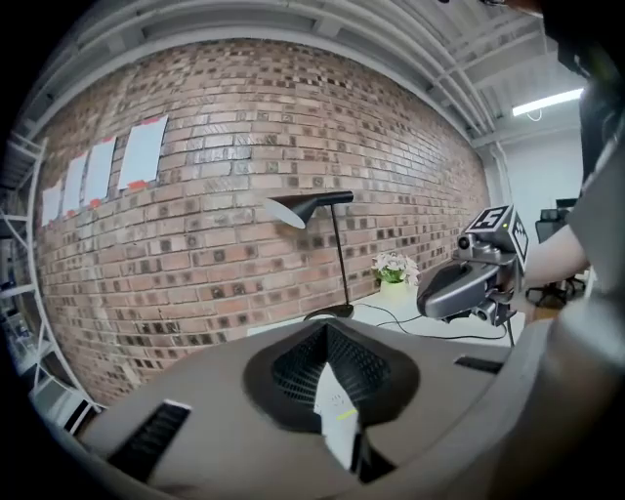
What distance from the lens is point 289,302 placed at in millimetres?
533

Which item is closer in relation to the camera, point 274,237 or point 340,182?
point 274,237

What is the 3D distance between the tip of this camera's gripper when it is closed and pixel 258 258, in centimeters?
44.8

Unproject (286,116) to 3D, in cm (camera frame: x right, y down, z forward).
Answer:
(-16.3, -54.2, 49.8)

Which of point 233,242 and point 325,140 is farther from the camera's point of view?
point 325,140

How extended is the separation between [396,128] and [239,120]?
90.9cm

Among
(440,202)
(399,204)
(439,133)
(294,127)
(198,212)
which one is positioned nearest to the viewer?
(198,212)

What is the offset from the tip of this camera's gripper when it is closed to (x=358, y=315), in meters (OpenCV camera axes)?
(0.119, 0.215, 0.404)

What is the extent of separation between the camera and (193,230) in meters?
0.398

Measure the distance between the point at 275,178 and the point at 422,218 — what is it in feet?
2.859

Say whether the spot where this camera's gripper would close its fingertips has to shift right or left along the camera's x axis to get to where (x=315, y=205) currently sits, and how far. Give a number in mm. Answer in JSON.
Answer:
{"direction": "left", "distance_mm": 37}

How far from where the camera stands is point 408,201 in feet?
2.556

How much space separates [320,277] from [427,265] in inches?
29.74

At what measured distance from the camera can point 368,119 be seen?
2.181 feet

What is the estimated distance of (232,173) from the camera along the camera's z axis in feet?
1.443

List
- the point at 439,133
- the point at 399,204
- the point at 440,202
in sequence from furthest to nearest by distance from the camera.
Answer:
the point at 439,133 > the point at 440,202 > the point at 399,204

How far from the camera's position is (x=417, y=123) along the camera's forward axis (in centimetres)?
86.5

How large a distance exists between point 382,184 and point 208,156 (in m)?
0.768

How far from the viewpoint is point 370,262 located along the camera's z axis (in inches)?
26.51

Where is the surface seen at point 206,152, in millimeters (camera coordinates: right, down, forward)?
(-426, -330, 394)

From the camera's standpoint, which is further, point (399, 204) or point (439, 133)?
point (439, 133)

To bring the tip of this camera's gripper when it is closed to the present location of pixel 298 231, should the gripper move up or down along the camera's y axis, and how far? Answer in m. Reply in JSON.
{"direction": "up", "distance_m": 0.100}

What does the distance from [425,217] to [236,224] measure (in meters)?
1.037

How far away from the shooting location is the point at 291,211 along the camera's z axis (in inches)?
14.72

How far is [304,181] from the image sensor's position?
21.37 inches

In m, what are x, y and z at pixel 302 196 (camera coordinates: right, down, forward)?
(-0.068, -0.144, 0.427)

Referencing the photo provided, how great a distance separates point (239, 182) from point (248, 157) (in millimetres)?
100
